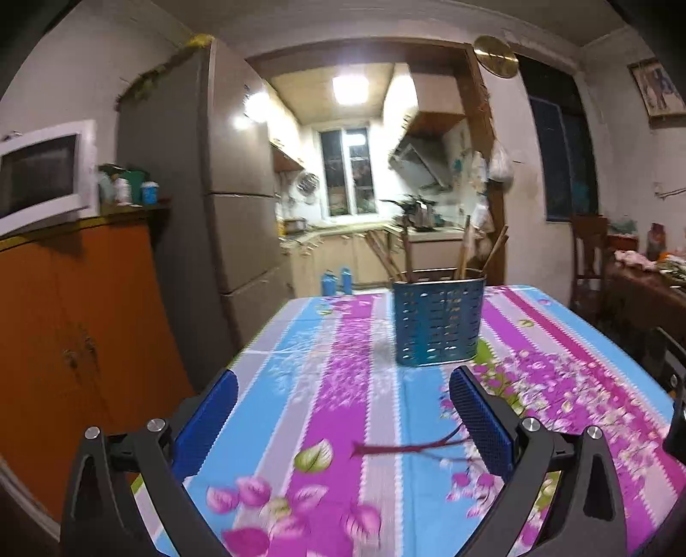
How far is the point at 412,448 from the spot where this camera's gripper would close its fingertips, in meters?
0.21

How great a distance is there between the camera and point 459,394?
100 millimetres

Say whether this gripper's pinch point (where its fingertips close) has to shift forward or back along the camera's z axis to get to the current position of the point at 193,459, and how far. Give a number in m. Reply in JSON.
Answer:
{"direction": "back", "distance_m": 0.066}

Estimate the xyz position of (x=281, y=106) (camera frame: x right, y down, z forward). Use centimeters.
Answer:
(-63.5, -194.8, 221.9)

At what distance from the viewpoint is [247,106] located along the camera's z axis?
92.1 centimetres

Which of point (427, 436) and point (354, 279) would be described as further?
point (354, 279)

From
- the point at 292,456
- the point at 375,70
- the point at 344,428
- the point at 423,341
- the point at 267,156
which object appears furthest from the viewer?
the point at 375,70

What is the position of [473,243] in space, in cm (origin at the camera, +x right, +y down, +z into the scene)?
(85.4, -31.3, 154.8)

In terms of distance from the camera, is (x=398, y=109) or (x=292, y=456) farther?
(x=398, y=109)

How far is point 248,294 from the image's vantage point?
98.9cm

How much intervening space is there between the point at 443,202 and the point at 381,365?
7.834 ft

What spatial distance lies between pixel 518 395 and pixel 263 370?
424 millimetres

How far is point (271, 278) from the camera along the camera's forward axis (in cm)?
121.2

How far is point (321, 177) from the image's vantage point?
345.6 centimetres

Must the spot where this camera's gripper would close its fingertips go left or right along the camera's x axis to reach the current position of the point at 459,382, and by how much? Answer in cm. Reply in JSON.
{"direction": "right", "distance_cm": 5.1}

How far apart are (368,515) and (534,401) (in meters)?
0.27

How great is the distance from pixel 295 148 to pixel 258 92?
1888 millimetres

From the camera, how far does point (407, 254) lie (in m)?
0.35

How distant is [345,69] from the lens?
1.77 meters

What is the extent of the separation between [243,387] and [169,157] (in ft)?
2.95

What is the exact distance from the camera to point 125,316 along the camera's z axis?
62.0 centimetres

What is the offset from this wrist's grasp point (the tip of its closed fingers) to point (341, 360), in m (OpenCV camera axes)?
(0.000, 0.087, 0.331)

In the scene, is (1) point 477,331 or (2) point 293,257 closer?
(1) point 477,331

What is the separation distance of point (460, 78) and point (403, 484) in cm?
215.2

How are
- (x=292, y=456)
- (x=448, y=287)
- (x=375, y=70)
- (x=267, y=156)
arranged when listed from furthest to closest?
(x=375, y=70) > (x=267, y=156) > (x=448, y=287) > (x=292, y=456)

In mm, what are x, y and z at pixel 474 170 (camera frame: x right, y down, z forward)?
(856, -783, 1427)

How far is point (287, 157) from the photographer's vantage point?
2506 mm
